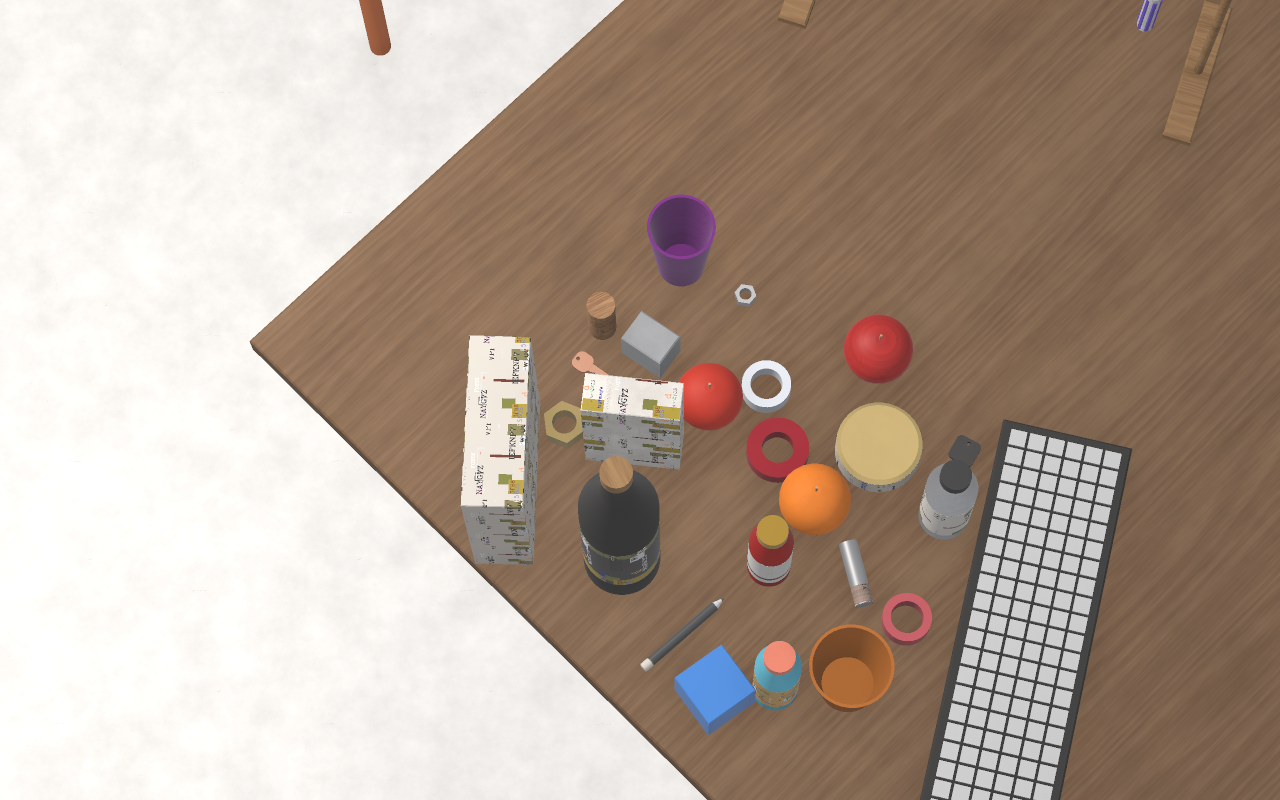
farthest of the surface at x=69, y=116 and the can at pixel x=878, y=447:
The surface at x=69, y=116
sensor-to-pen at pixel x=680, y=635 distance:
296 centimeters
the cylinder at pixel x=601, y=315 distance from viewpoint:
301 centimeters
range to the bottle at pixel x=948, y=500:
289 centimeters
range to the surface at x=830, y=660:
295 centimeters
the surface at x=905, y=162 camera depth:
312 centimeters
